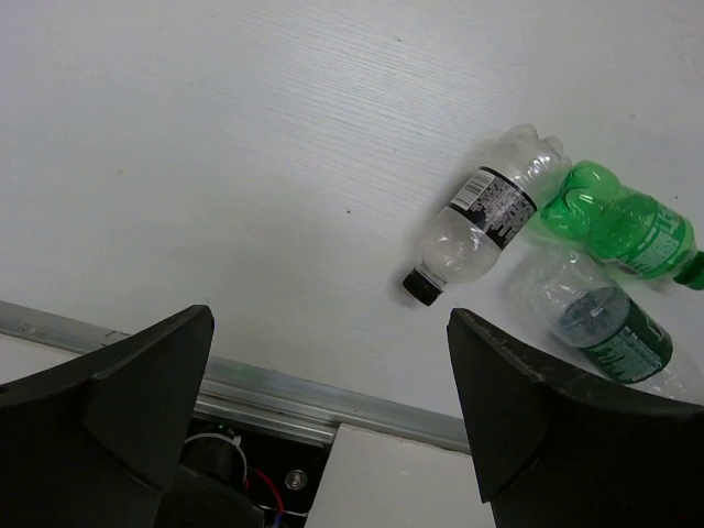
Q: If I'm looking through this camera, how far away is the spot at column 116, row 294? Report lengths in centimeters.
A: 35.6 centimeters
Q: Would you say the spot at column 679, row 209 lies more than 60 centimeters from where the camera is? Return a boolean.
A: false
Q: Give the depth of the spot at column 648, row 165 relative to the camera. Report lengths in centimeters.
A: 37.7 centimeters
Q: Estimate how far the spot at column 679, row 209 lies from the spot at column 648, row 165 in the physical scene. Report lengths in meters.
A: 0.052 meters
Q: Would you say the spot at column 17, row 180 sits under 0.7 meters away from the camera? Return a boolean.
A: true
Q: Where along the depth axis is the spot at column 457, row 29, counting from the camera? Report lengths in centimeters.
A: 34.4 centimeters
